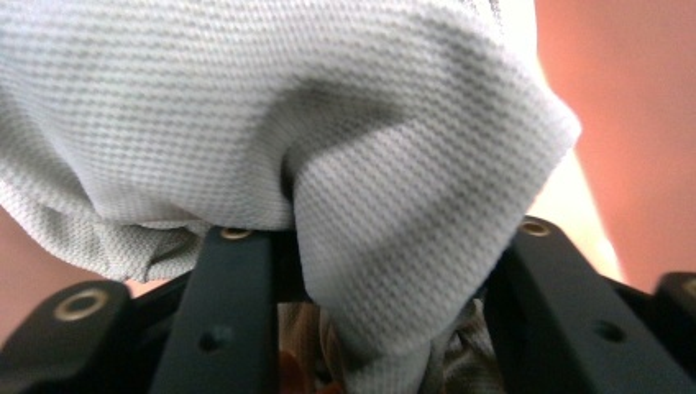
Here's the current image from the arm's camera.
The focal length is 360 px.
<question>I'd like to know the distance between pixel (673, 327) and the cloth located at (271, 123). [cm] Number only.</question>
<answer>7.8</answer>
<question>Distance from camera to the cloth located at (271, 123): does it exceed 9 centimetres? True or false?</question>
<answer>false</answer>
<question>Along the viewing direction, how far away is pixel (219, 274), in cm? Number only.</question>
<answer>6.7</answer>
<question>Compute the depth of pixel (189, 151) in camera coordinates. [cm] Number only.</question>
<answer>6.4</answer>
<question>Work out how far pixel (416, 317) is from the camera's viewpoint. [cm] Number only.</question>
<answer>6.7</answer>
